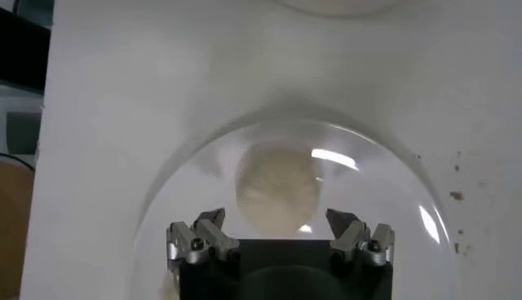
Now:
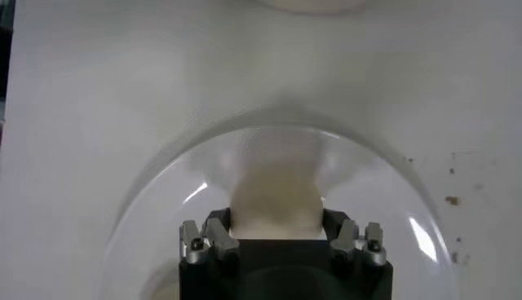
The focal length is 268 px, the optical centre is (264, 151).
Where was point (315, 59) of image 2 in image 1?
[328, 54]
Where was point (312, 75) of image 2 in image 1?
[325, 70]
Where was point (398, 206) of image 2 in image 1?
[405, 199]
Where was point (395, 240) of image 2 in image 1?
[401, 231]
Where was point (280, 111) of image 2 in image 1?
[294, 104]
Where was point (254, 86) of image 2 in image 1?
[268, 80]
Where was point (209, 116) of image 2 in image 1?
[224, 108]
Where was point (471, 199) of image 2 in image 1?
[474, 194]
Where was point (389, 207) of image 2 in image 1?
[396, 200]
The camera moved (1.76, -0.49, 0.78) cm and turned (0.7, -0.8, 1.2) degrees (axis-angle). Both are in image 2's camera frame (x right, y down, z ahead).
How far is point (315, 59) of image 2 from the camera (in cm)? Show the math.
Match in image 1: (328, 54)
Lens distortion: small
Corrected for the turn = (328, 54) rotated by (-0.7, 0.8, -1.2) degrees = (330, 56)
Shift in x = 330 - 315 = 15 px
Pixels from centre = 330 - 264 = 66 px
Depth = (focal length * move right - pixels from centre * move ahead) / shift = (268 * 1.76 - 66 * 0.78) / 15 = (471.68 - 51.48) / 15 = 420.2 / 15 = 28.0 cm
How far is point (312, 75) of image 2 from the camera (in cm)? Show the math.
Match in image 1: (325, 70)
Lens distortion: small
Corrected for the turn = (325, 70) rotated by (-0.7, 0.8, -1.2) degrees = (327, 72)
Shift in x = 327 - 312 = 15 px
Pixels from centre = 327 - 264 = 63 px
Depth = (focal length * move right - pixels from centre * move ahead) / shift = (268 * 1.76 - 63 * 0.78) / 15 = (471.68 - 49.14) / 15 = 422.54 / 15 = 28.2 cm
